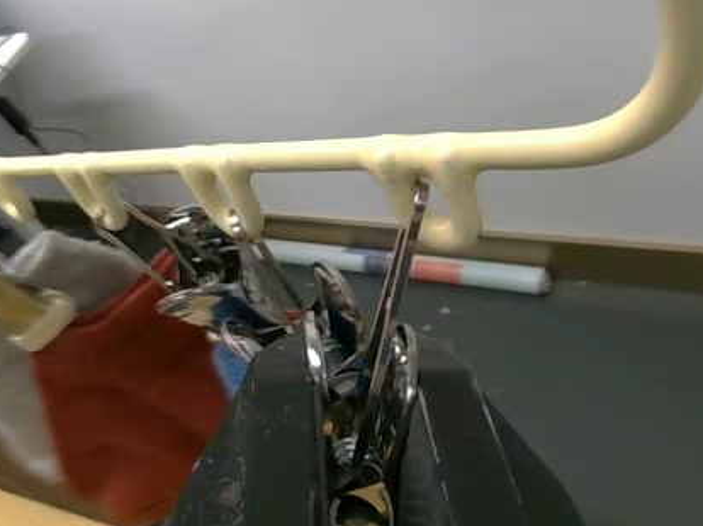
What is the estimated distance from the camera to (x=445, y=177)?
96 millimetres

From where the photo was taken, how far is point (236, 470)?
66mm

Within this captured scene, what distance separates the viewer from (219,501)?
0.063 metres

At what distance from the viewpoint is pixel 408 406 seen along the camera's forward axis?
78 millimetres

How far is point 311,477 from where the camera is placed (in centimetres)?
6.5

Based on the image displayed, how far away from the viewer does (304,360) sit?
0.266 feet

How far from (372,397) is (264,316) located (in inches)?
1.41

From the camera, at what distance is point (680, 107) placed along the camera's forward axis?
8.0 centimetres

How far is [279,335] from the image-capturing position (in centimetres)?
11.7

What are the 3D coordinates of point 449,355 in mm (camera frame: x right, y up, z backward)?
(12, -12, -84)

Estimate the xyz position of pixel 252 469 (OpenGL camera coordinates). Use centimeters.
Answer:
(-1.0, -2.1, -6.5)

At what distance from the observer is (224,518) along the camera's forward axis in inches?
2.41

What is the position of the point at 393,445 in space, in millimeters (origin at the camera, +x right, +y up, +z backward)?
(5, -23, -82)
